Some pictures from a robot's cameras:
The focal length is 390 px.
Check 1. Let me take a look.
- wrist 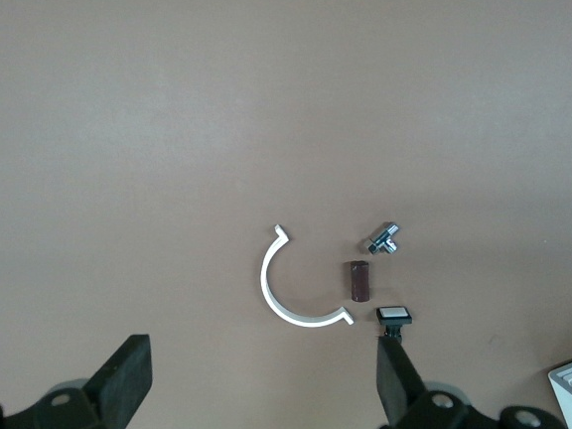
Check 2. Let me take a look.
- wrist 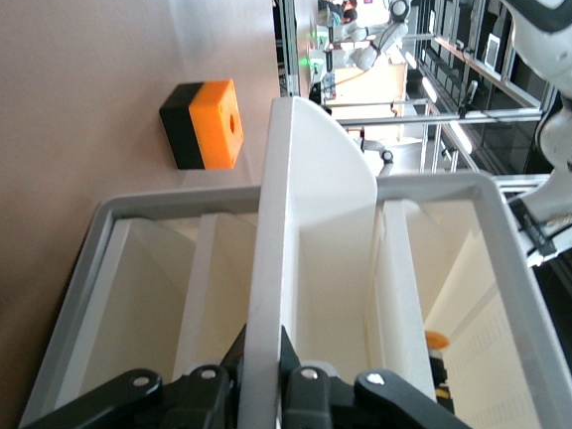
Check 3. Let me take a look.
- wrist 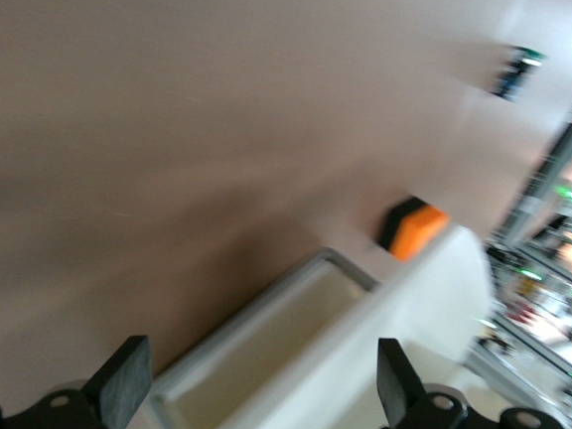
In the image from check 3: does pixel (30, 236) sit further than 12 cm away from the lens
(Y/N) Y.
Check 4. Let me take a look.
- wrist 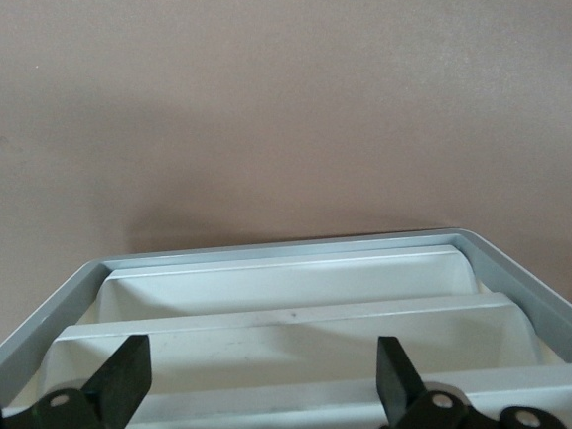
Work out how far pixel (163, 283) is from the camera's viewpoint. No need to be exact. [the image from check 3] 34 cm.
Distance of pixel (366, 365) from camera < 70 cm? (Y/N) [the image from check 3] Y.
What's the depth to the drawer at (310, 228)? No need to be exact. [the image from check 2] 27 cm.
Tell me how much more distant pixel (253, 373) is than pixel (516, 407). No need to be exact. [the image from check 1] 56 cm.
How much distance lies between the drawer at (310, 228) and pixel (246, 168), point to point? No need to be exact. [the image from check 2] 52 cm.
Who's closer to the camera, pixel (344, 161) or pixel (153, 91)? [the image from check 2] Pixel (344, 161).
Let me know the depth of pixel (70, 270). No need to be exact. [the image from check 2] 26 cm.
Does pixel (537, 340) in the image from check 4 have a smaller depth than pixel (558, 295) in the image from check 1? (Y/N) Y.
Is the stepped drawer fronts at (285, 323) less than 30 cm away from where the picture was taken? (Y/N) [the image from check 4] Y.
